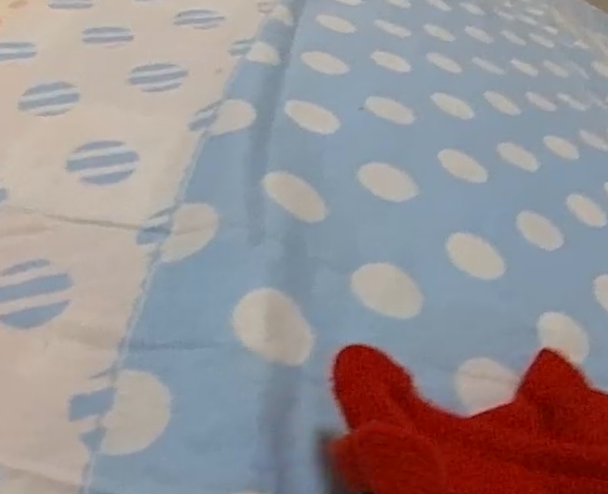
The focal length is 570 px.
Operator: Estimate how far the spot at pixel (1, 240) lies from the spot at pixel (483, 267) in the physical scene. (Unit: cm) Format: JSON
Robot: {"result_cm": 20.5}
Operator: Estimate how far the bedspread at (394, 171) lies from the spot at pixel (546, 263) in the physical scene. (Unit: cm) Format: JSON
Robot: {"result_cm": 9.1}
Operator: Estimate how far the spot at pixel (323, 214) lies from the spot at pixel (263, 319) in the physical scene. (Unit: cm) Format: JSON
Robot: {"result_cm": 6.9}
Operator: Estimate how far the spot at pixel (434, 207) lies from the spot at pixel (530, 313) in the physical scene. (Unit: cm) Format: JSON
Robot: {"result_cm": 7.0}
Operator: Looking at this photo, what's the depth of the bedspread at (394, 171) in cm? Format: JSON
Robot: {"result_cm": 28.3}
